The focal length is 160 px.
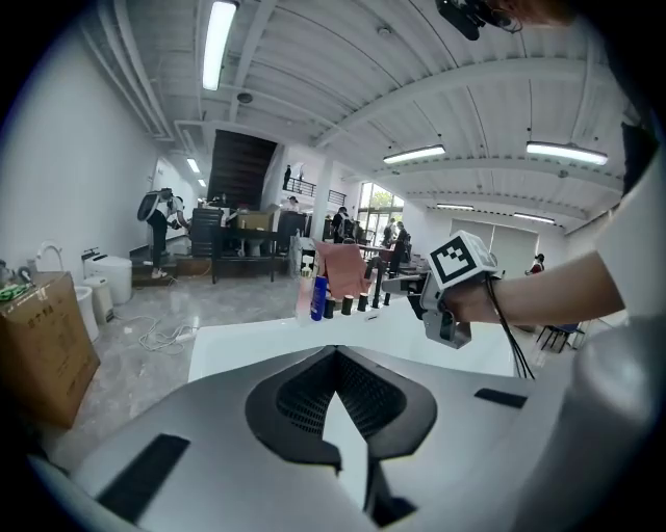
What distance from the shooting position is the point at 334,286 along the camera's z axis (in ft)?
5.375

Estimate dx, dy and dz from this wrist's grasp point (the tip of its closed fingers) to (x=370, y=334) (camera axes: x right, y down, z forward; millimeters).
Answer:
(191, 299, 650)

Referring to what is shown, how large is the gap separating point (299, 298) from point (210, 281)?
7.985ft

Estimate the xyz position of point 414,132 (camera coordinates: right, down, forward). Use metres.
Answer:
(1.403, -2.287, 2.011)

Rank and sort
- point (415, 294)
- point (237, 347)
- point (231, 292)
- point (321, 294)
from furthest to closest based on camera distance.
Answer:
point (231, 292) → point (321, 294) → point (237, 347) → point (415, 294)

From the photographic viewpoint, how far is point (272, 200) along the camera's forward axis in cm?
326.7

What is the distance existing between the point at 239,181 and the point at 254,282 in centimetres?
289.9

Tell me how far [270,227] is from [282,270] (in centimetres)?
95.2

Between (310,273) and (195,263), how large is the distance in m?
2.835

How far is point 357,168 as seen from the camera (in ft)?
11.977

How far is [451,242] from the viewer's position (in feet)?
0.630

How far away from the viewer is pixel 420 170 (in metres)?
2.939

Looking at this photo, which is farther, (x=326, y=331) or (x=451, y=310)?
(x=326, y=331)

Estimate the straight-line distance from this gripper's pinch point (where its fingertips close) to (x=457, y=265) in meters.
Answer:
0.183

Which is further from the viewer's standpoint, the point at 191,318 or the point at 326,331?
the point at 191,318

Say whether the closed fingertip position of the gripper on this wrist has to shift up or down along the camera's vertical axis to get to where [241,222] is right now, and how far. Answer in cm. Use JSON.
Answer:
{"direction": "up", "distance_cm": 81.9}

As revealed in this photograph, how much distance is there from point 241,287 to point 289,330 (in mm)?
2050

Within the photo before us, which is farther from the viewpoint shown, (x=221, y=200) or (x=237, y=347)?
(x=221, y=200)

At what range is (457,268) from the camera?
17.8 cm

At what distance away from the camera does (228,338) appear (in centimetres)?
44.1

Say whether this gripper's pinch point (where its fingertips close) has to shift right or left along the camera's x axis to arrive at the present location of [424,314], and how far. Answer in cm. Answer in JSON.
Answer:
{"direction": "right", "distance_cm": 14.4}

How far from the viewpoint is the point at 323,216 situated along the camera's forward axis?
345.3cm

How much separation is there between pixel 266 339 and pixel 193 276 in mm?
2674

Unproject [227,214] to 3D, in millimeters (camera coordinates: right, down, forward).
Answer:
(-2368, -1166, 3068)

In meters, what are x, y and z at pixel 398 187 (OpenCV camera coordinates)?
(2.175, -2.612, 4.668)

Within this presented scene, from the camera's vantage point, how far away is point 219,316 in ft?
4.515

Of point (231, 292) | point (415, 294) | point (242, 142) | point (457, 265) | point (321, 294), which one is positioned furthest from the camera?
point (242, 142)
